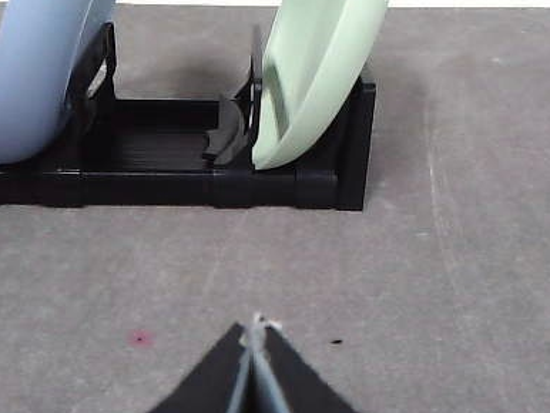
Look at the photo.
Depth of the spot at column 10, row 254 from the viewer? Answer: 0.337m
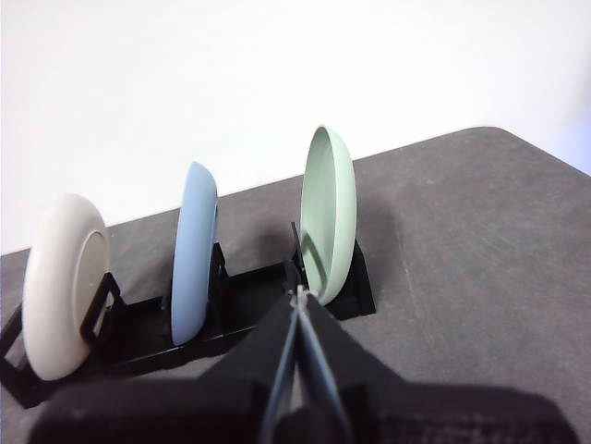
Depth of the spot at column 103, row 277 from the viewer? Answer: 0.503m
